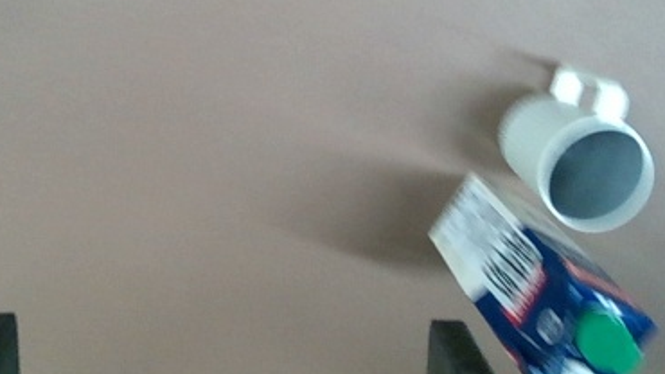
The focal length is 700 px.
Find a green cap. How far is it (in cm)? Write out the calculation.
Pixel: (604, 338)
Edges: (581, 318), (633, 370)
Span in the image = sqrt((633 - 581)^2 + (370 - 318)^2) = 74 px
Actual span ≈ 4.4 cm
Depth = focal length * actual span / span in the image = 700 * 4.4 / 74 = 41.6 cm
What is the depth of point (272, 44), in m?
0.582
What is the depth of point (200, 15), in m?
0.575
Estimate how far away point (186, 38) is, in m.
0.579
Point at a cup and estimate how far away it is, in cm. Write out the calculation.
Pixel: (604, 168)
Edges: (541, 94), (635, 215)
Span in the image = sqrt((635 - 541)^2 + (215 - 94)^2) = 153 px
Actual span ≈ 12.2 cm
Depth = focal length * actual span / span in the image = 700 * 12.2 / 153 = 55.8 cm
